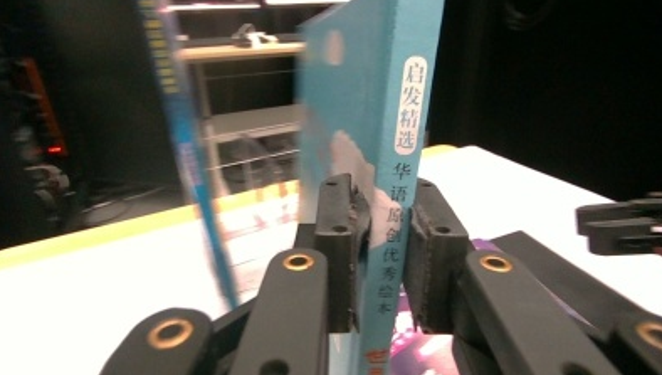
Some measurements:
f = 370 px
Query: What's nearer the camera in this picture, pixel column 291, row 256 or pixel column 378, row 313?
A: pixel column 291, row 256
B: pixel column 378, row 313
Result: A
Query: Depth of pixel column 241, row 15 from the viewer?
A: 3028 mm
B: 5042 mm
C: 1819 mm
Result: C
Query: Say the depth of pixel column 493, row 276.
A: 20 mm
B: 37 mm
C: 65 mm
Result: C
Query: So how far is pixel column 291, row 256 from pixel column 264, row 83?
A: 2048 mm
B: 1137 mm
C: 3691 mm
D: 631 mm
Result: A
